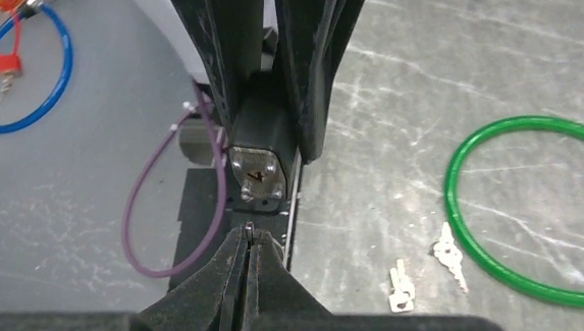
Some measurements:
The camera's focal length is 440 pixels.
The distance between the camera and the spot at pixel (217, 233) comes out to 0.472 m.
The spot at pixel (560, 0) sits 0.547 m from the camera.
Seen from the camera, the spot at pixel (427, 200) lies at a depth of 0.464 m.
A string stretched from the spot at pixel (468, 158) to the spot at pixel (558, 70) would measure 0.148 m.
